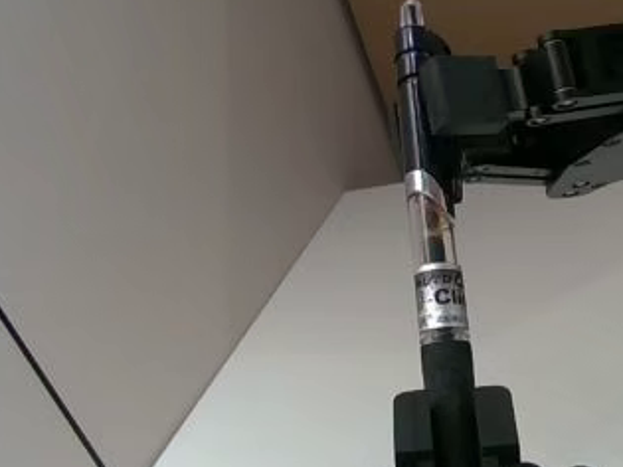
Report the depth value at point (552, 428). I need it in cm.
47.8

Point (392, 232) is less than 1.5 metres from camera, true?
yes

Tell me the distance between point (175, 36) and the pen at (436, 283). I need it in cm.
57.6

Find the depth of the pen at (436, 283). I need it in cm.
17.3

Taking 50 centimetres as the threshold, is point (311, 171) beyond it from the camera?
yes

